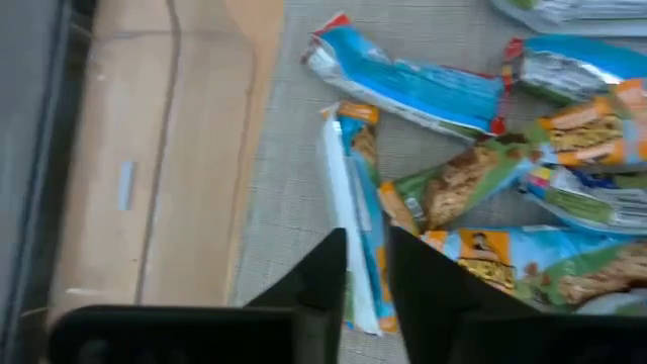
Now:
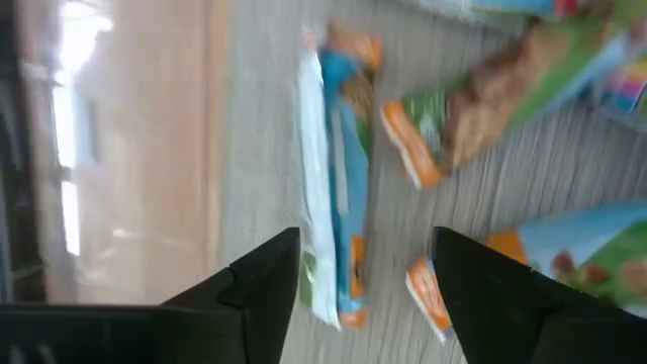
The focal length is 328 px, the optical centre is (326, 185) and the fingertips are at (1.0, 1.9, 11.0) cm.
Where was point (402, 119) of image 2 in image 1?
[393, 197]
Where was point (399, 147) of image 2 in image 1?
[391, 214]
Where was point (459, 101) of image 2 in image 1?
[433, 187]
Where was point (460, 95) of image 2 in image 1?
[434, 182]
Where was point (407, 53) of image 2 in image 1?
[397, 148]
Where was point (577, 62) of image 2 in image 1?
[506, 167]
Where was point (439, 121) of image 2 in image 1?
[420, 199]
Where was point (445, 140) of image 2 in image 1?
[424, 211]
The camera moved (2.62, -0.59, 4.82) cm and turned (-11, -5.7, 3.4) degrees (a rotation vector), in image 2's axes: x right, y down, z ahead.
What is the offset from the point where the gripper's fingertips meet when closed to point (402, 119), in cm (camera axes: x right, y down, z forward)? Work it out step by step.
In image 1: (393, 197)
Lens distortion: small
Without the rotation = (393, 197) rotated by (11, 5.7, -3.4) degrees = (428, 128)
Parallax in x = 428 - 402 = 26 px
Pixels from centre = 428 - 326 = 102 px
Depth = (focal length * move right - pixels from centre * move ahead) / parallax = (328 * 2.62 - 102 * 4.82) / 26 = (859.36 - 491.64) / 26 = 367.72 / 26 = 14.1 cm
Right of the camera = (x - centre x) * depth / focal length = (402 - 326) * 14.1 / 328 = 3.3 cm
Down from the camera = (y - centre y) * depth / focal length = (119 - 185) * 14.1 / 328 = -2.8 cm
Offset = (right, down, depth) - fingertips = (3.3, -2.8, 14.1) - (1.0, 1.9, 11.0) = (2.3, -4.7, 3.1) cm
Between the fingers? no
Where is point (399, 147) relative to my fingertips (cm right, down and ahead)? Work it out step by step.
In image 1: (391, 214)
Lens distortion: small
Without the rotation = (391, 214) rotated by (11, 5.7, -3.4) degrees = (426, 146)
Parallax in x = 426 - 399 = 27 px
Pixels from centre = 426 - 326 = 100 px
Depth = (focal length * move right - pixels from centre * move ahead) / parallax = (328 * 2.62 - 100 * 4.82) / 27 = (859.36 - 482) / 27 = 377.36 / 27 = 14.0 cm
Right of the camera = (x - centre x) * depth / focal length = (399 - 326) * 14.0 / 328 = 3.1 cm
Down from the camera = (y - centre y) * depth / focal length = (147 - 185) * 14.0 / 328 = -1.6 cm
Offset = (right, down, depth) - fingertips = (3.1, -1.6, 14.0) - (1.0, 1.9, 11.0) = (2.1, -3.5, 3.0) cm
Between the fingers? no
